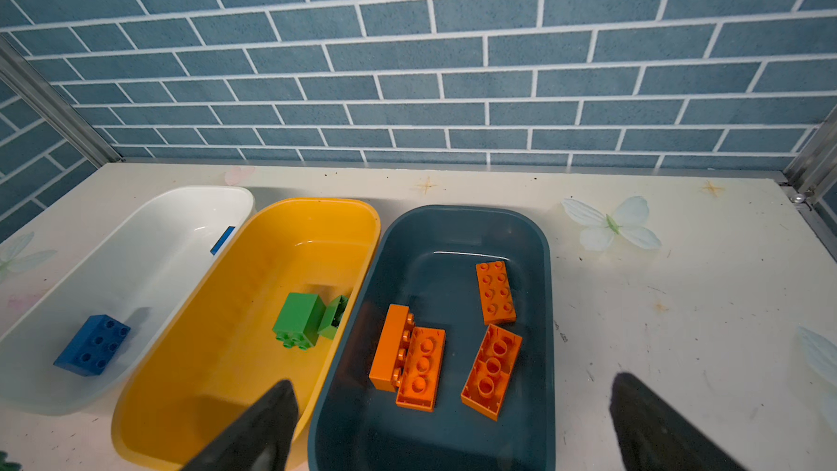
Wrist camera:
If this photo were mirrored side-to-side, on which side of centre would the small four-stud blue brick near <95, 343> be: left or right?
right
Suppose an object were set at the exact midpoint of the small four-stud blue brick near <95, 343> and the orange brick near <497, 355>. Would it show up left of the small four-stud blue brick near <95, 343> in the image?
no
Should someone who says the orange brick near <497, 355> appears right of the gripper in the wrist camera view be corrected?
no
